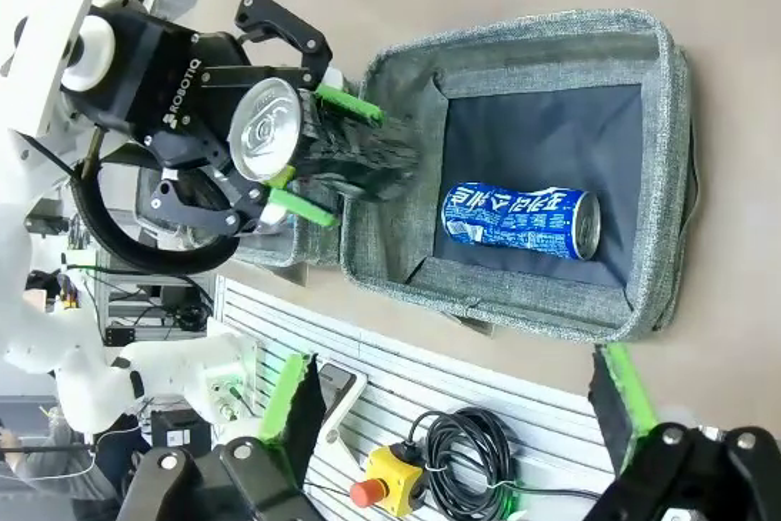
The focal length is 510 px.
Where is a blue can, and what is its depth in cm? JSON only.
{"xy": [553, 220], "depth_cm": 37.3}
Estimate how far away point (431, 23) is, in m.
0.545
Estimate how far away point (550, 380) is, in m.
0.419
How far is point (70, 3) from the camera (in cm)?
16.1
